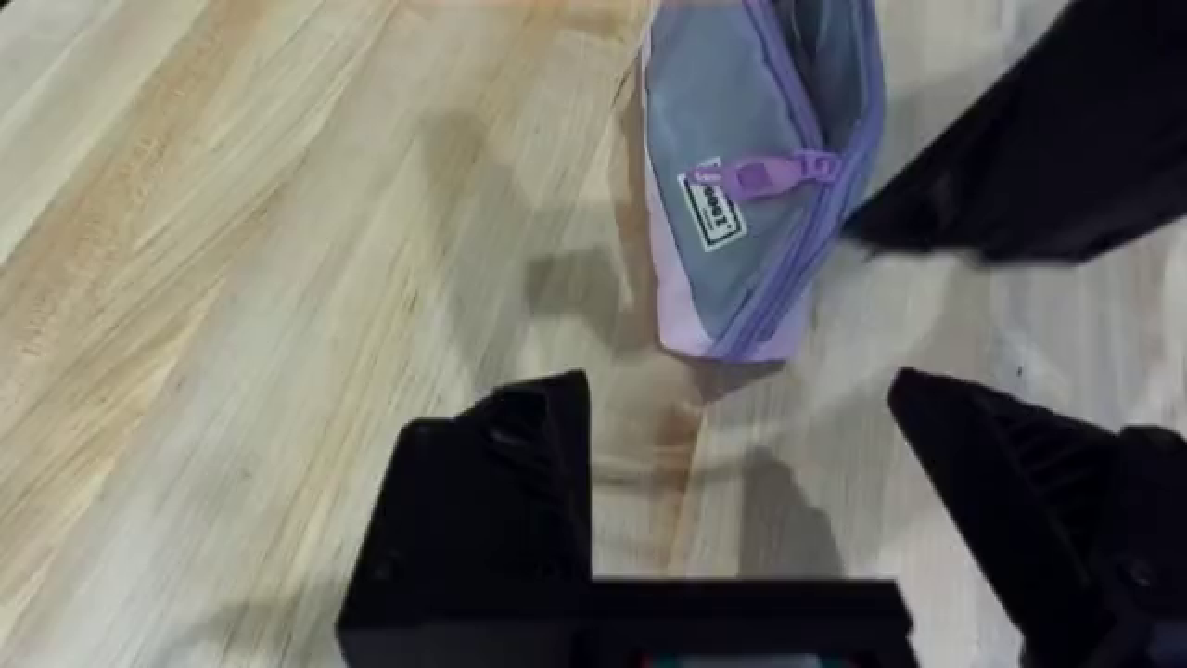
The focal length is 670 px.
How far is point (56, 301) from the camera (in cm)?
29.4
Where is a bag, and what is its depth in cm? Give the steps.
Location: (765, 89)
Opposite edges: (648, 180), (867, 180)
Apparent size = 867 - 648 = 219 px
Real size ≈ 10.0 cm
Depth = focal length · real size / apparent size = 670 · 10.0 / 219 = 30.6 cm
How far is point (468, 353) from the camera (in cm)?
31.1
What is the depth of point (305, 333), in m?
0.304
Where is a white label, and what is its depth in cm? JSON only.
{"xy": [718, 221], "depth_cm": 29.5}
